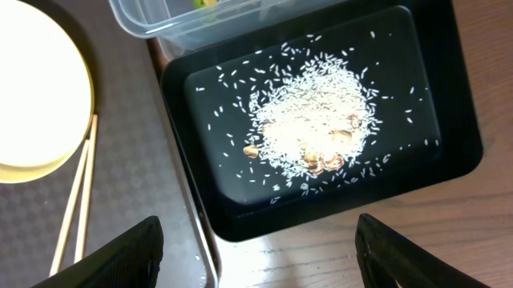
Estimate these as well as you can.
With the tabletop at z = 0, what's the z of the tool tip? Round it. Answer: I'd estimate 8 inches.
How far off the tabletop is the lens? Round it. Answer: The camera is at 11 inches.
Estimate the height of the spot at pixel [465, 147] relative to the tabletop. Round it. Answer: Its height is 1 inch.
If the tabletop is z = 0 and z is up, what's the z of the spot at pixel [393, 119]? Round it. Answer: It's 0 inches up.
